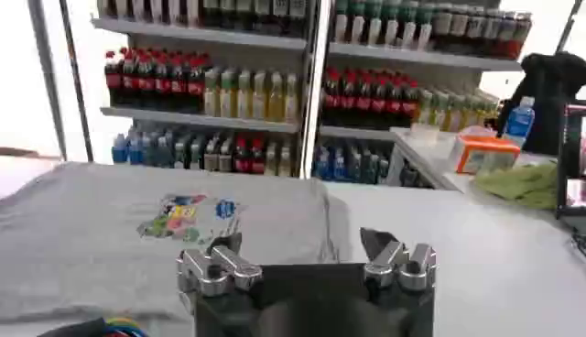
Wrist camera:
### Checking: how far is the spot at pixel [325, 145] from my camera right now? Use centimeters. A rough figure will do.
162 cm

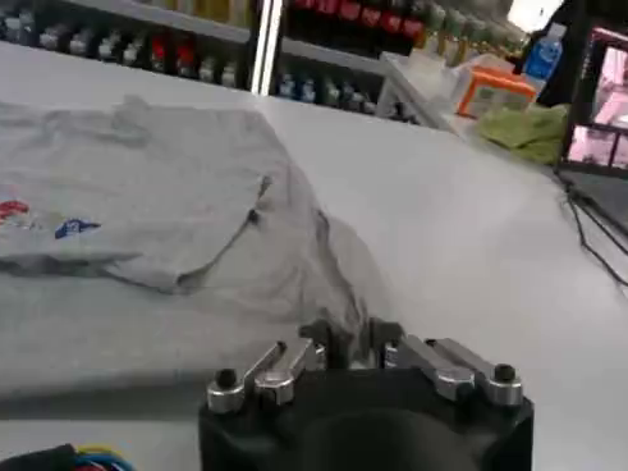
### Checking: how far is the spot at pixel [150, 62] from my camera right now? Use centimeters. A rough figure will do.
135 cm

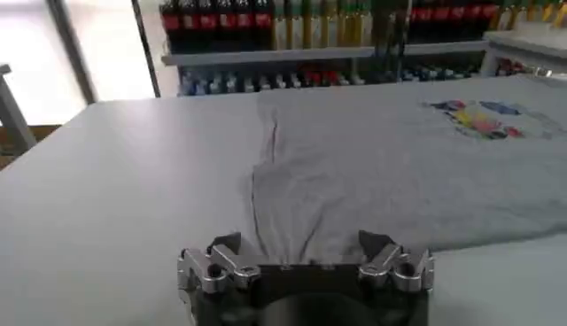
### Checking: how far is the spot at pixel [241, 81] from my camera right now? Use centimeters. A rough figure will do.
138 cm

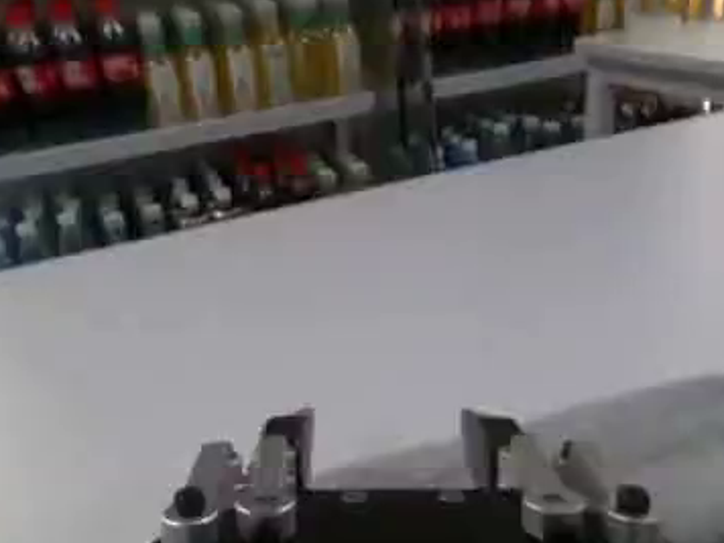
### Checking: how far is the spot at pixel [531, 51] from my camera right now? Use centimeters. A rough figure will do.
148 cm

